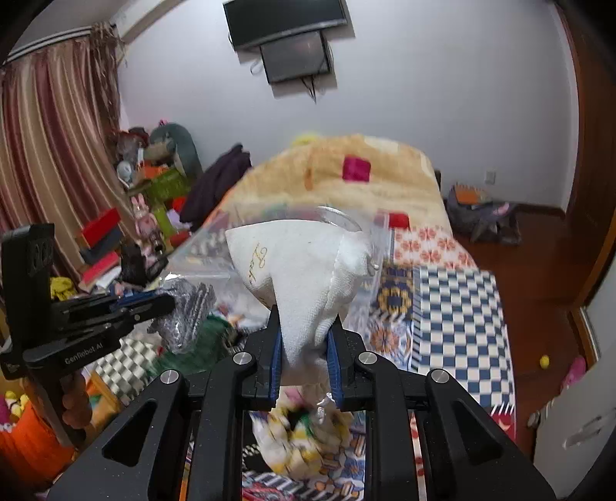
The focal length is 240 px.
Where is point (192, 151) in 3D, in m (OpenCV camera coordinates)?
(-0.827, -0.798, 1.567)

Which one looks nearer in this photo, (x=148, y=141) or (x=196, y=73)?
(x=196, y=73)

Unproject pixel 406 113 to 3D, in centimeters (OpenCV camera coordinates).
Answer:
(62.9, -84.2, 113.4)

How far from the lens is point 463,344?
0.200 metres

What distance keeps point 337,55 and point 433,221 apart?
1.194m

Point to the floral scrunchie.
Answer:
[292, 443]

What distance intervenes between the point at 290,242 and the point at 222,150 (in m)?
1.757

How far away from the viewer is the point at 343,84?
1.126 meters

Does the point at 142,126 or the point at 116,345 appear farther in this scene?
the point at 142,126

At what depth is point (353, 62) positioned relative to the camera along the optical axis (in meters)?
1.016

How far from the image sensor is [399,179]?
0.635 metres

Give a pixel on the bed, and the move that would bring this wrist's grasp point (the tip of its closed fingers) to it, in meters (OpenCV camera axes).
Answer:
[458,305], offset (0.193, 0.024, 0.113)

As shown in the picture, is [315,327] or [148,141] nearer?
[315,327]

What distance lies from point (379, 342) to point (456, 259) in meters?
0.255

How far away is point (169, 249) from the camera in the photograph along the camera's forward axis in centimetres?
94.4

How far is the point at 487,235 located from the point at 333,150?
1011 millimetres

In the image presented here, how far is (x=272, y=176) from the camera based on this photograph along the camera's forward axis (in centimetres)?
76.4

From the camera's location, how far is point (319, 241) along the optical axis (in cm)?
12.1

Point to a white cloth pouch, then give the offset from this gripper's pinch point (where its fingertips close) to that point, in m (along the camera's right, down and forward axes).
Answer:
[304,278], offset (0.001, -0.026, -0.018)

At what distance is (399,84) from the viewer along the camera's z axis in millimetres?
1027
